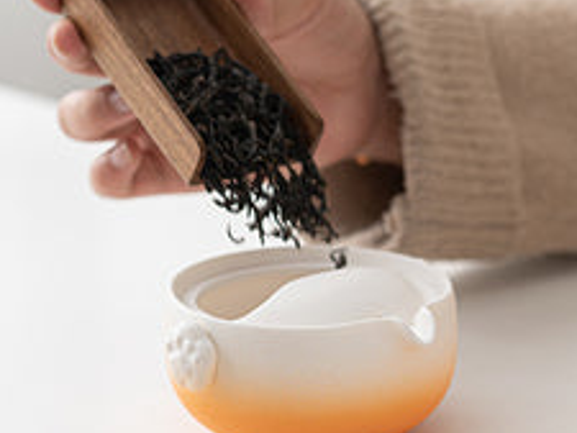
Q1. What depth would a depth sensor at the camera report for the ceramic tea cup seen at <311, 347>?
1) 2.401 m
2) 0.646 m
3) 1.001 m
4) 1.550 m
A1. 3

